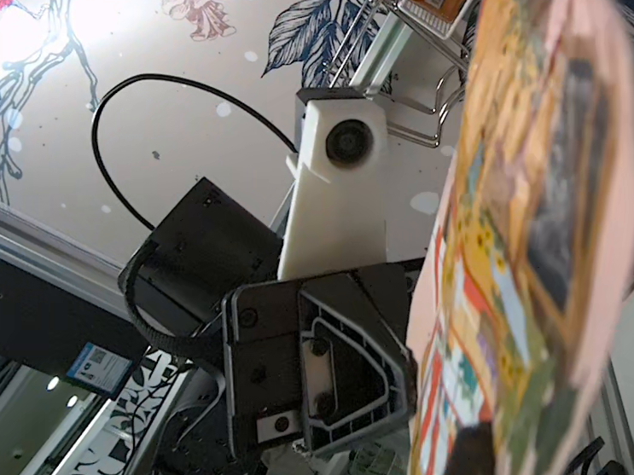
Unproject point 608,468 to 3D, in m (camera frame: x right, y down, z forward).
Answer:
(0.258, 0.194, 0.501)

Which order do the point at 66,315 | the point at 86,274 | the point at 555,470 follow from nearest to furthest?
the point at 555,470, the point at 86,274, the point at 66,315

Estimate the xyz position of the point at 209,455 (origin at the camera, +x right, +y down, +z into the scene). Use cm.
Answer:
(-5.3, 11.2, 38.5)

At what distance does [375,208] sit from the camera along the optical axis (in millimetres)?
277

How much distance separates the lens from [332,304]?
0.810 ft

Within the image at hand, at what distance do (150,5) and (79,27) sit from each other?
0.273 ft

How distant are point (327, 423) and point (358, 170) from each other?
98 millimetres

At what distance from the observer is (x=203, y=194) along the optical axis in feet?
1.14

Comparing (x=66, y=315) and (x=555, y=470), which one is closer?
(x=555, y=470)

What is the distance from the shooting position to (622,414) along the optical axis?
528 mm

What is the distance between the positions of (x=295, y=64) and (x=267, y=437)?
1.485ft

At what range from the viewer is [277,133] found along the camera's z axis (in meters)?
0.68

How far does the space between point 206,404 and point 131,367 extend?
2.210ft

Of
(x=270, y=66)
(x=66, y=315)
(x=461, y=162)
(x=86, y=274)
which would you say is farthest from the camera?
(x=66, y=315)

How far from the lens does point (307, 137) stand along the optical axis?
0.26m

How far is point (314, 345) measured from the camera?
259 mm

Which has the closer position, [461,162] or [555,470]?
[555,470]

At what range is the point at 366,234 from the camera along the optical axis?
11.09 inches

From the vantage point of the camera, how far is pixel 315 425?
260mm

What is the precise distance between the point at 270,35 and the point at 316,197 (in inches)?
16.53

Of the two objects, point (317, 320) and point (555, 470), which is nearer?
point (555, 470)

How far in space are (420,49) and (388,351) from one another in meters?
0.46

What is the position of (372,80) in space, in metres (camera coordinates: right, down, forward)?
(0.057, -0.151, 0.593)
